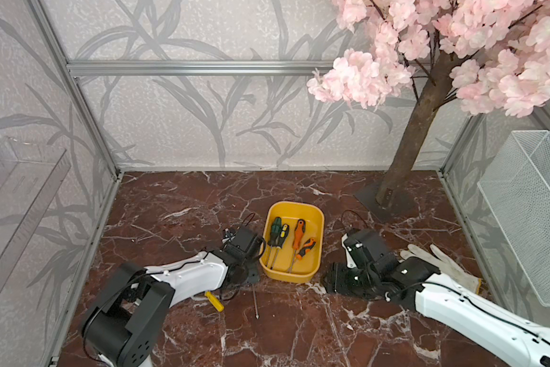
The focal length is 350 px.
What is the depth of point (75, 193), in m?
1.049
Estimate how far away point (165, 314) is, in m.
0.495
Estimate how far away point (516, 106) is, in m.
0.538
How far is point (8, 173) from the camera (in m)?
0.779
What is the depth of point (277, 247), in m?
1.020
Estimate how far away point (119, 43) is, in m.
0.925
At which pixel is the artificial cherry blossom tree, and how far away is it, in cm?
(520, 14), 56.5 cm
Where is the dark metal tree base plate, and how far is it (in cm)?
(406, 206), 112.6 cm
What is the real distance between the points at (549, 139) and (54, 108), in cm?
122.1
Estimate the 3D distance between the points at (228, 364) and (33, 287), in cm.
51.3
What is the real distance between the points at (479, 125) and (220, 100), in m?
0.803
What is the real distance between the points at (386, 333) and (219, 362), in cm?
41.6
